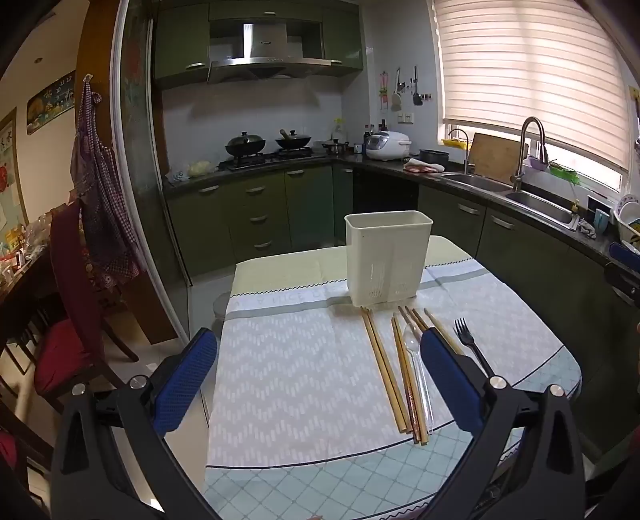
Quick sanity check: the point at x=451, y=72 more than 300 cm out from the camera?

No.

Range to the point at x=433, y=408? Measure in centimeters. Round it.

Roughly 26 cm.

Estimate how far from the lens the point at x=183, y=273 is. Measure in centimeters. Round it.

Roughly 168 cm.

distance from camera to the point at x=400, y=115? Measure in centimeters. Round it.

Roughly 169 cm.

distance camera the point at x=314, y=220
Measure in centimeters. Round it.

Roughly 203 cm.

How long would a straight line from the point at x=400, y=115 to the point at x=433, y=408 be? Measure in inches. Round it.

Roughly 82 in.

